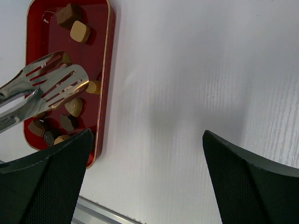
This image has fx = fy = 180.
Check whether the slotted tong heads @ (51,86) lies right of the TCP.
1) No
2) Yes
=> 1
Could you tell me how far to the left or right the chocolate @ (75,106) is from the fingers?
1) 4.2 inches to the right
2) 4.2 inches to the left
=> 2
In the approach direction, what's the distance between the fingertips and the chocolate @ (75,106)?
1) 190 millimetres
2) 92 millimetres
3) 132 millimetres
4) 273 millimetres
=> 2
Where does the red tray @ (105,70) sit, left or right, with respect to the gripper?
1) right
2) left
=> 2
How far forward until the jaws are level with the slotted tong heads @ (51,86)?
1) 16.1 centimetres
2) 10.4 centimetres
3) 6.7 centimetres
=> 3
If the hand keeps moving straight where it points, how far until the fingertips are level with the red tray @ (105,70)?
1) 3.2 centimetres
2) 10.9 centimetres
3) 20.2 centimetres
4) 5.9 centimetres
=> 2
